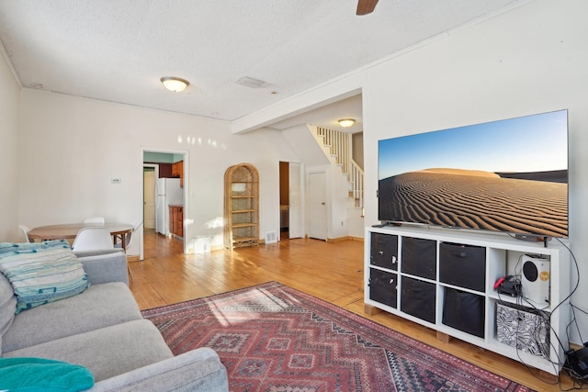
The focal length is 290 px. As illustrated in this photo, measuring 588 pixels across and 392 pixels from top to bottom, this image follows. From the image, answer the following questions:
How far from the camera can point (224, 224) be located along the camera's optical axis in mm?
6125

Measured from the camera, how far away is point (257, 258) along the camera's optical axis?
5.16 meters

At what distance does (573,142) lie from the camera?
2020 mm

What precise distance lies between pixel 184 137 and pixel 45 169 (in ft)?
7.07

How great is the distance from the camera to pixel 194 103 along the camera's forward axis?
4891 mm

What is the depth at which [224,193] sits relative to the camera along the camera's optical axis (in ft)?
20.1

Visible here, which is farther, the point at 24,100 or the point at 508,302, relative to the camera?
the point at 24,100

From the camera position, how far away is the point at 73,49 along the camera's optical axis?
3016 millimetres

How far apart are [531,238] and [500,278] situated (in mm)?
366

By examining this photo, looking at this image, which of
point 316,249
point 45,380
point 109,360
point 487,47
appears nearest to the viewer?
point 45,380

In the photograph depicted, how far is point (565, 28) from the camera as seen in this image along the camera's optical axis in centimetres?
204

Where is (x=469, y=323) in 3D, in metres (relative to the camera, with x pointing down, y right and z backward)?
(0.94, 1.29, -2.12)

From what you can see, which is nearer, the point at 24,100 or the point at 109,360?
the point at 109,360

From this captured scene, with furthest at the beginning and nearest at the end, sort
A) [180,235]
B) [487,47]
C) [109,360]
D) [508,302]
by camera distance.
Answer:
1. [180,235]
2. [487,47]
3. [508,302]
4. [109,360]

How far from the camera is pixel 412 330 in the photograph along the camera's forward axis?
2.46m

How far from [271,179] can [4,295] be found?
17.7 ft

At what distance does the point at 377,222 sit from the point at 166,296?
2546 millimetres

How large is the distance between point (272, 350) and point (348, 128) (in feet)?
18.6

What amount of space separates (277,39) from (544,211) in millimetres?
2646

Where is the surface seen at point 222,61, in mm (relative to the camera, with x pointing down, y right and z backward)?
(-1554, -820, -3318)

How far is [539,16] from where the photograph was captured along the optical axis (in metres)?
2.15

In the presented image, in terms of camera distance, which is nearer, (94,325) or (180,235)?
(94,325)

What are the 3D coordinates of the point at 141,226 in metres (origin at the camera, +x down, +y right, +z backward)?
(0.53, -2.67, -5.04)
